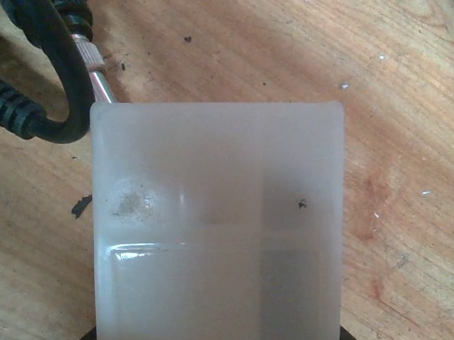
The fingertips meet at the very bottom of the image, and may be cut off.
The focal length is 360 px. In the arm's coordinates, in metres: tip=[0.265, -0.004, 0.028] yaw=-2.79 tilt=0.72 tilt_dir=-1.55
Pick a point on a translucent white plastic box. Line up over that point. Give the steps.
Translucent white plastic box: at (216, 216)
Spot straight below the gripper: (220, 338)
Error right in the picture ≈ -0.009 m
Error up in the picture ≈ 0.026 m
Picture right, in the arm's axes = (cos(yaw), sin(yaw)) = (cos(-2.79), sin(-2.79)) = (-0.939, -0.344)
Picture up, in the arm's axes = (-sin(yaw), cos(yaw)) = (0.344, -0.939)
Move = error right × picture right + error up × picture up = -0.009 × (-0.939, -0.344) + 0.026 × (0.344, -0.939) = (0.017, -0.021) m
Goal = tip + move = (0.265, -0.004) + (0.017, -0.021) = (0.282, -0.025) m
Distance to move = √(0.017² + (-0.021)²) = 0.027 m
Lined up before moving (within 0.02 m)? 0.027 ≥ 0.02, so no
